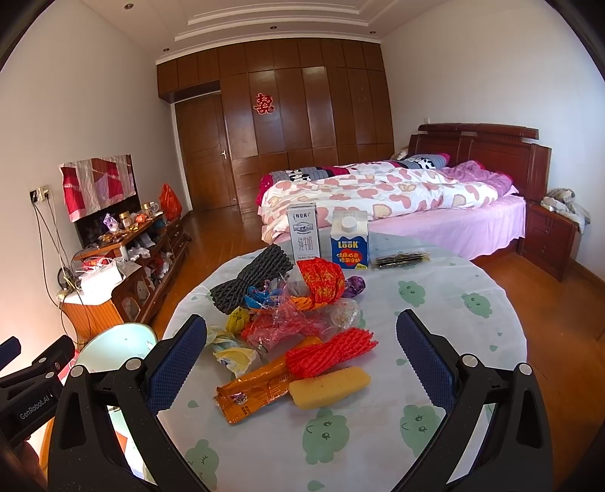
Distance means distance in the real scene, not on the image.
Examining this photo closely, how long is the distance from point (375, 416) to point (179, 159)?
170.59 inches

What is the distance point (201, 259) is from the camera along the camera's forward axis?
6.828ft

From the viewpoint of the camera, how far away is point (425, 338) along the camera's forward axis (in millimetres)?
78

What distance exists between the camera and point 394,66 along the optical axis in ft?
8.77

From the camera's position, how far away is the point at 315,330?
0.918 feet

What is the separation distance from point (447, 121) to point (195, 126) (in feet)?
12.62

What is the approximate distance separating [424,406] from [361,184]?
1400 mm

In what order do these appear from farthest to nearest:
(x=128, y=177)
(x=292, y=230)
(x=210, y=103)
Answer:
(x=210, y=103) > (x=128, y=177) > (x=292, y=230)

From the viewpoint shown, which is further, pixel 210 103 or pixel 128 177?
pixel 210 103

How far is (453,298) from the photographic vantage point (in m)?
0.31

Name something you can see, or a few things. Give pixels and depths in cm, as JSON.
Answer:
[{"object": "blue carton", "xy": [350, 238], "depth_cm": 43.8}, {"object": "pink bed", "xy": [378, 197], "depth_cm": 112.5}, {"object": "orange wrapper", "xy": [253, 392], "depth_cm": 21.6}, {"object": "round table", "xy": [435, 303], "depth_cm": 31.7}, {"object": "yellow sponge", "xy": [329, 386], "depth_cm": 20.3}, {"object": "yellow-white wrapper", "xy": [233, 354], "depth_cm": 24.0}]

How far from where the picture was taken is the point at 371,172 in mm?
1807

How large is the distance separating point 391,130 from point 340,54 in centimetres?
158.3

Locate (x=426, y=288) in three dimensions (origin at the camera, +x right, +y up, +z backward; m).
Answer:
(0.216, -0.069, -0.351)

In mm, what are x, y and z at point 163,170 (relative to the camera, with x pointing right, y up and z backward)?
(-1985, 1138, -2852)

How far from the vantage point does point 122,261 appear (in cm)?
107.6

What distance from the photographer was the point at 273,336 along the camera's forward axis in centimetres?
24.1

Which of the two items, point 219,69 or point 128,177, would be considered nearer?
point 128,177
